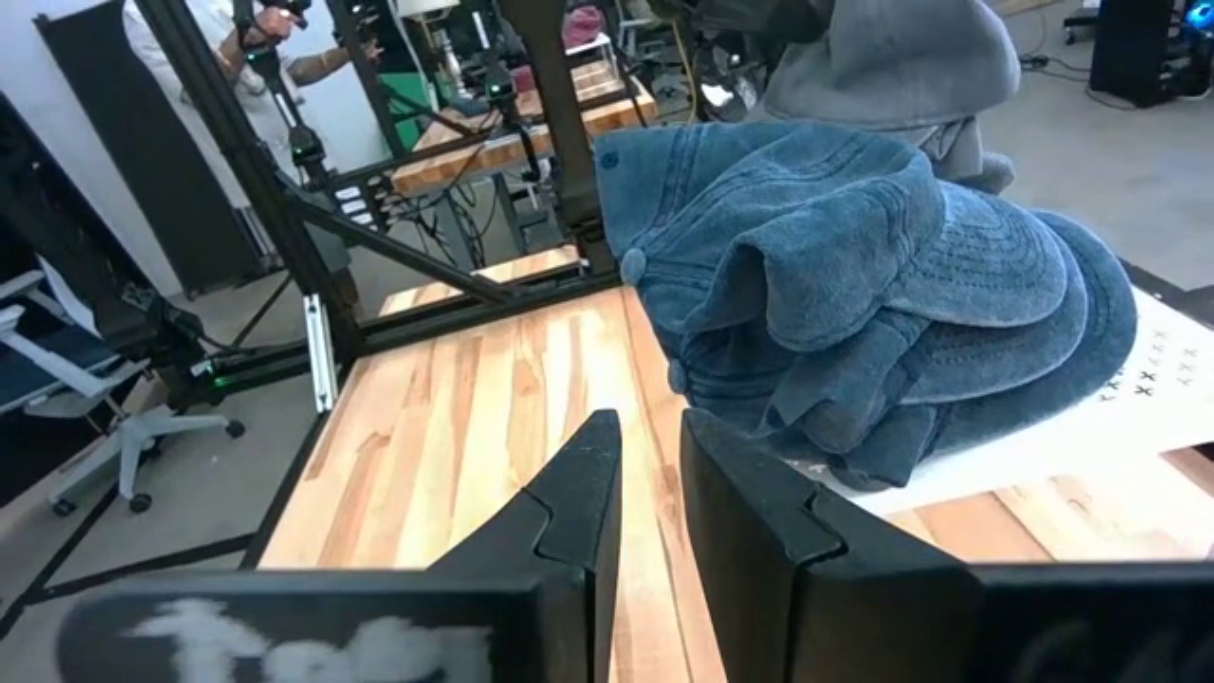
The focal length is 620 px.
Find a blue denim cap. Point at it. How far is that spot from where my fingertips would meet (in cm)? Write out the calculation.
Where the fingertips would meet: at (664, 438), depth ≈ 10.9 cm
Blue denim cap: at (790, 224), depth ≈ 19.6 cm
Ahead = object depth − fingertip depth = 19.6 − 10.9 = 8.7 cm
Right of the fingertips ≈ 4.9 cm
Down from the fingertips ≈ -5.3 cm
Distance = √(ahead² + right² + down²) = √(8.7² + 4.9² + (-5.3)²) = 11.3 cm
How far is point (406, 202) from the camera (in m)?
1.851
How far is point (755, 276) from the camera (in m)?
0.211
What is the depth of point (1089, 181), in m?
2.307
